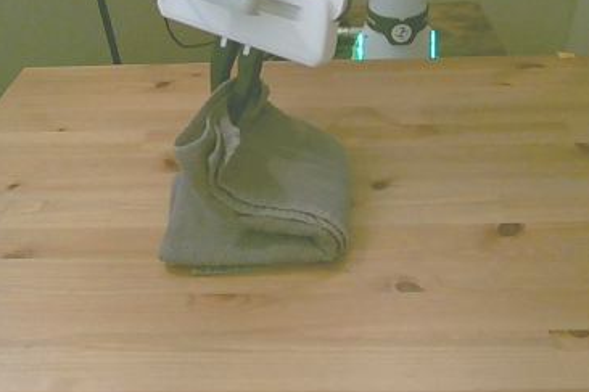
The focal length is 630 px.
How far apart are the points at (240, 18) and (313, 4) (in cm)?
8.2
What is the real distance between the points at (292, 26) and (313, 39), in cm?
2.5
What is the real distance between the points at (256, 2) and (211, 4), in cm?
5.1
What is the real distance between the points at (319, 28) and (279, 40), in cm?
4.5
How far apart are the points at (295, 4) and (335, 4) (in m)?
0.039
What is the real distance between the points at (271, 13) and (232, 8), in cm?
4.4
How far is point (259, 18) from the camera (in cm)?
63.4
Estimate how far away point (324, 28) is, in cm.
60.9
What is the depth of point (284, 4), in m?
0.622
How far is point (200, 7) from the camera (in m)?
0.659
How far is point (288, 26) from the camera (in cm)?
62.2
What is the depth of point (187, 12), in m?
0.667
